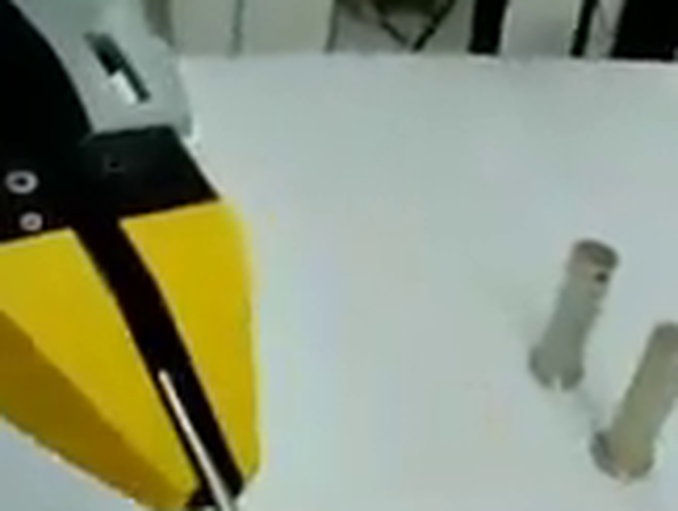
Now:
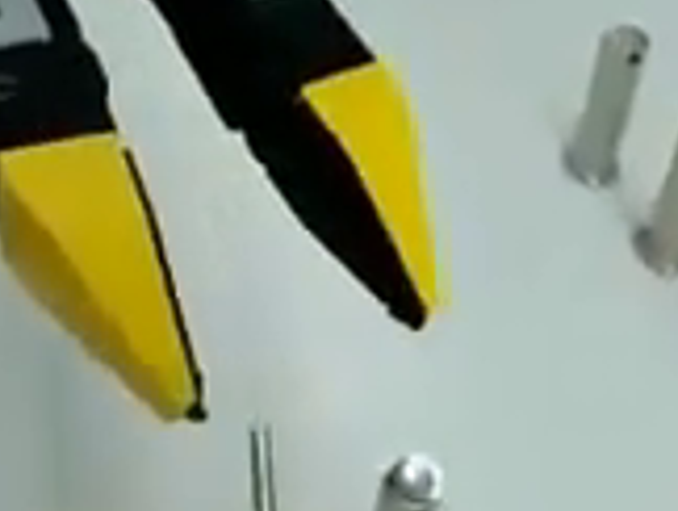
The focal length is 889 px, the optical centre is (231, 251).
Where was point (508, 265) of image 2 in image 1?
[470, 464]
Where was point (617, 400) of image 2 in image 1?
out of view
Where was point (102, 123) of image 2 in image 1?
moved
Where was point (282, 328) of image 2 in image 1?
out of view
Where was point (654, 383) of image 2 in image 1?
out of view
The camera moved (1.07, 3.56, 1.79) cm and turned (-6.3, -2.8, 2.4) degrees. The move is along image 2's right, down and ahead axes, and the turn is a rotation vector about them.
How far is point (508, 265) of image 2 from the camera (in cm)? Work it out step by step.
In image 1: (470, 464)
Lens distortion: too large to triangulate
Depth ≈ 30.5 cm
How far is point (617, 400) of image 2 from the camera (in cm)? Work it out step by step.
In image 1: out of view, so can't triangulate
Depth ≈ 25.9 cm
